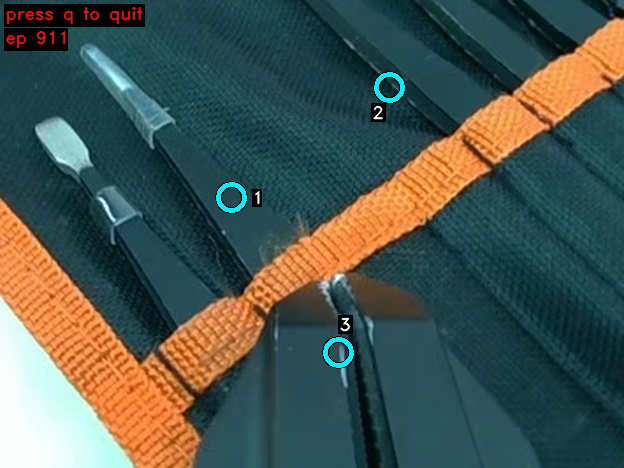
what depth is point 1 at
11.6 cm.
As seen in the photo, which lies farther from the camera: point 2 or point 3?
Point 2.
